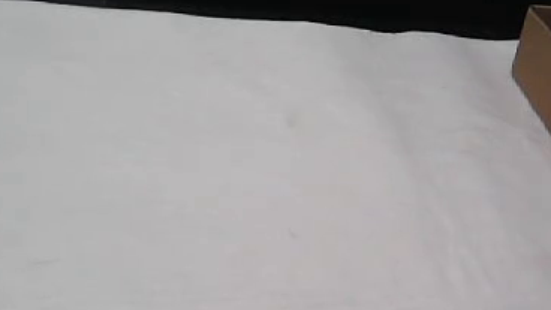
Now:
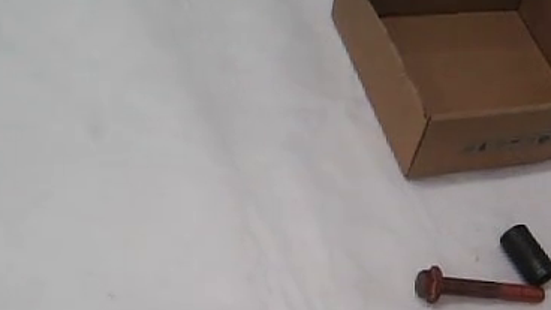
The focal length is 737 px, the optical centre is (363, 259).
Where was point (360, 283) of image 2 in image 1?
[541, 262]
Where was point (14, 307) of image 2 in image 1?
[199, 237]
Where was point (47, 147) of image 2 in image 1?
[247, 127]
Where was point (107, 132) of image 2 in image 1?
[300, 124]
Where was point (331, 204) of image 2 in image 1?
[510, 198]
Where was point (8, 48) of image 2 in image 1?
[224, 63]
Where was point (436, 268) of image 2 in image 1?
out of view
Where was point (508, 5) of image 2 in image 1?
out of view
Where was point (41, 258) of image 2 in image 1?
[230, 201]
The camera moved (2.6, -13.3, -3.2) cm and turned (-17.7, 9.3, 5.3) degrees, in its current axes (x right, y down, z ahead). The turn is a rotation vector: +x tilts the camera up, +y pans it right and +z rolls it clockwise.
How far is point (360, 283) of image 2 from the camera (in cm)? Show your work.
Match in image 1: (541, 262)
Lens distortion: small
Without the rotation = (541, 262) rotated by (17.7, -9.3, -5.3) degrees = (412, 18)
Shift in y = 18 - 283 = -265 px
Pixels from centre = 18 - 259 = -241 px
Depth = (focal length * move down - pixels from centre * move ahead) / shift = (737 * (-13.3) - (-241) * (-3.2)) / (-265) = (-9802.1 - 771.2) / (-265) = -10573.3 / (-265) = 39.9 cm
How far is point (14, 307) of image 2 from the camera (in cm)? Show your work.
Match in image 1: (199, 237)
Lens distortion: small
Without the rotation = (199, 237) rotated by (17.7, -9.3, -5.3) degrees = (40, 15)
Shift in y = 15 - 307 = -292 px
Pixels from centre = 15 - 259 = -244 px
Depth = (focal length * move down - pixels from centre * move ahead) / shift = (737 * (-13.3) - (-244) * (-3.2)) / (-292) = (-9802.1 - 780.8) / (-292) = -10582.9 / (-292) = 36.2 cm
